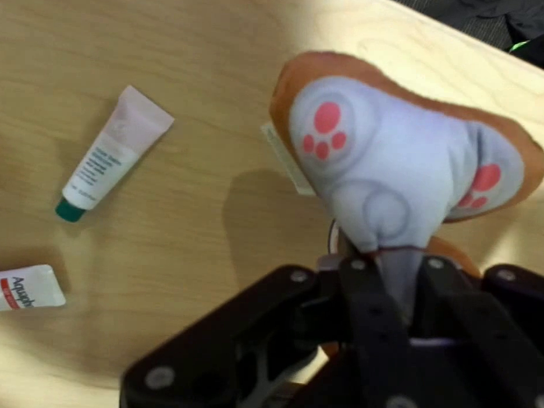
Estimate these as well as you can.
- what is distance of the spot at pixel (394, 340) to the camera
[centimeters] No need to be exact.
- 9 cm
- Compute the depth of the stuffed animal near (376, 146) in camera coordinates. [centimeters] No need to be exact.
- 13 cm
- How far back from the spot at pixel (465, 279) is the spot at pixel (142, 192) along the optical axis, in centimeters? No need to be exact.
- 10 cm
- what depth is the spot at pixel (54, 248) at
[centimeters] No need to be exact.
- 23 cm
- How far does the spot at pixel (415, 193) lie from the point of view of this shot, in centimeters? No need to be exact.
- 13 cm
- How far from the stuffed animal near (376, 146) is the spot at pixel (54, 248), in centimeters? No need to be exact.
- 18 cm
